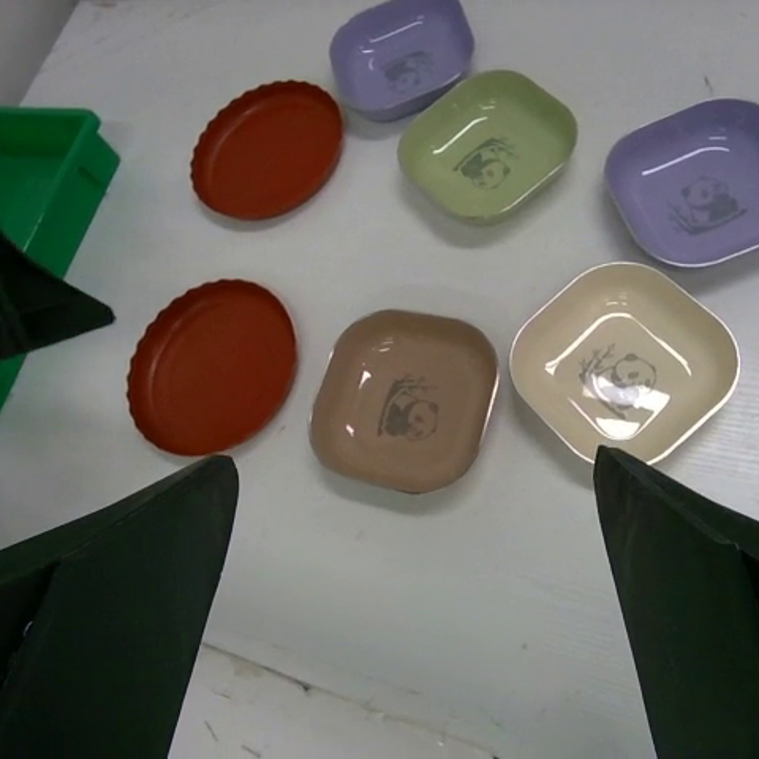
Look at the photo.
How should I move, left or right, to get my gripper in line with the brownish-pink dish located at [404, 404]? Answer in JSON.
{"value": "left"}
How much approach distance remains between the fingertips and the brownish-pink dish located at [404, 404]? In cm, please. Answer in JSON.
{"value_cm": 23.8}
